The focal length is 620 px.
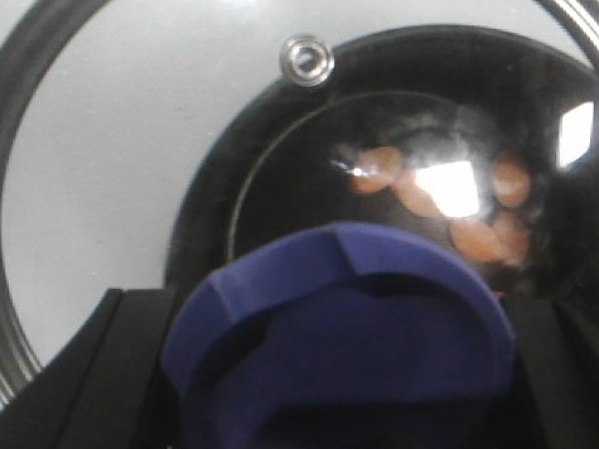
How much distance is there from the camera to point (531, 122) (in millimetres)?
241

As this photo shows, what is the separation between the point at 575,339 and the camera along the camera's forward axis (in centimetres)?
9.4

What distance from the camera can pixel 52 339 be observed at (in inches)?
11.13

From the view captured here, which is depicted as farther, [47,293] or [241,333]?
[47,293]

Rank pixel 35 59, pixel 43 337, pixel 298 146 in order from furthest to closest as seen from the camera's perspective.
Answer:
pixel 43 337 > pixel 298 146 > pixel 35 59

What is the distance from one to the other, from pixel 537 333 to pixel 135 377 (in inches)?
2.40

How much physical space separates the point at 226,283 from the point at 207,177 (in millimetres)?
167

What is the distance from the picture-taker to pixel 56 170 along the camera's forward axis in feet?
0.90

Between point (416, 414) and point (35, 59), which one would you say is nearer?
point (416, 414)

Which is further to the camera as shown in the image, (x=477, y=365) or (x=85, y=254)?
(x=85, y=254)

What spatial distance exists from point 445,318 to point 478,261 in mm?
197

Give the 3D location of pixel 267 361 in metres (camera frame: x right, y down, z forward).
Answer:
(-0.004, 0.019, 0.089)

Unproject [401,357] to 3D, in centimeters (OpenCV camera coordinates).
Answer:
(1.5, 1.9, 9.0)

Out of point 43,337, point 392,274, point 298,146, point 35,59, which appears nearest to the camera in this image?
point 392,274

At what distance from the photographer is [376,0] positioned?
265 mm

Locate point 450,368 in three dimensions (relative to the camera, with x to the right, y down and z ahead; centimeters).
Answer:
(2.2, 2.1, 9.0)

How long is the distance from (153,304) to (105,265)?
0.613 feet

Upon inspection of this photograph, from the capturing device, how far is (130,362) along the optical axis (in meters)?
0.09

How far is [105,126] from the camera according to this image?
27.3 cm

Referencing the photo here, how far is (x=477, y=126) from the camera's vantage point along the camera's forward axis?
0.26 metres

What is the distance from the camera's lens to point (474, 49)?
0.761ft

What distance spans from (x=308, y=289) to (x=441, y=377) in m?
0.03

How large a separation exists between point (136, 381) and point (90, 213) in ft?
0.67
